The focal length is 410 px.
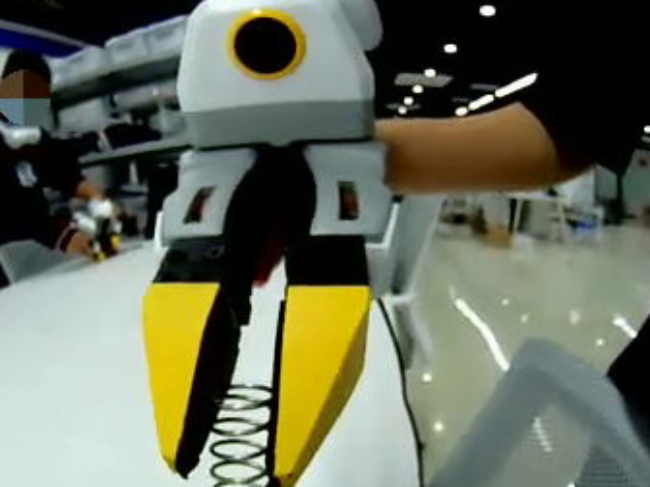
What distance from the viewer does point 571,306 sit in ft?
9.484

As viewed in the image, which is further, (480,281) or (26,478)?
(480,281)

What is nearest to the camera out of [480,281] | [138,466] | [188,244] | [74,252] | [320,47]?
[188,244]

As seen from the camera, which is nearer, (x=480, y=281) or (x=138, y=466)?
(x=138, y=466)

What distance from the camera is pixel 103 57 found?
211.9cm

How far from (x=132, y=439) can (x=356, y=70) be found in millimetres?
405

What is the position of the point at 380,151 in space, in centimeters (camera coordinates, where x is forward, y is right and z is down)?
(16.0, 2.3, -3.7)

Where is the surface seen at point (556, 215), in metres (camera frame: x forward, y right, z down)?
(4.696, 2.998, -0.489)

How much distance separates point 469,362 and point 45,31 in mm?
3801

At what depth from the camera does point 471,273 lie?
12.372ft

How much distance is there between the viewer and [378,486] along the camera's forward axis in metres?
0.315

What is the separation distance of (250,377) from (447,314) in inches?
96.83

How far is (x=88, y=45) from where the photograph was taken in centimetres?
302.4

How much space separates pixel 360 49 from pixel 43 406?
0.531 metres

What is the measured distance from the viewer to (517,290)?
10.710 feet

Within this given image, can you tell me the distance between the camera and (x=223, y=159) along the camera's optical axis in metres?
0.158

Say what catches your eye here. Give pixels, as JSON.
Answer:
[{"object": "steel coil spring", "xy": [244, 474]}]

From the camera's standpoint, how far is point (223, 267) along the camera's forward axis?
0.107 m
